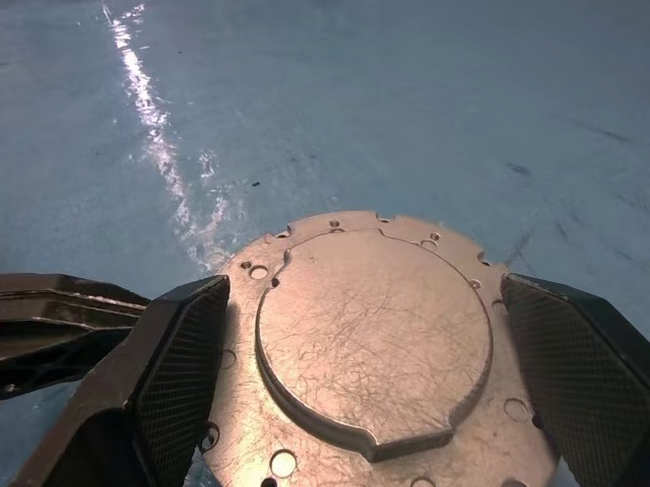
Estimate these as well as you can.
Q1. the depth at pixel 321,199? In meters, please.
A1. ~0.202 meters

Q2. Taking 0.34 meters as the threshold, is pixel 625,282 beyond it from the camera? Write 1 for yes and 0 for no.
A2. 0

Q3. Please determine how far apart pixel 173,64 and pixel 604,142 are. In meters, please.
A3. ~0.292 meters

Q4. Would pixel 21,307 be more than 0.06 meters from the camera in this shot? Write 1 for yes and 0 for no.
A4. 1

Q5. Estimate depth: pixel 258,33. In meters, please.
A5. ~0.330 meters

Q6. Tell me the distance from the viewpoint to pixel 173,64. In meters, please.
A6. ~0.297 meters

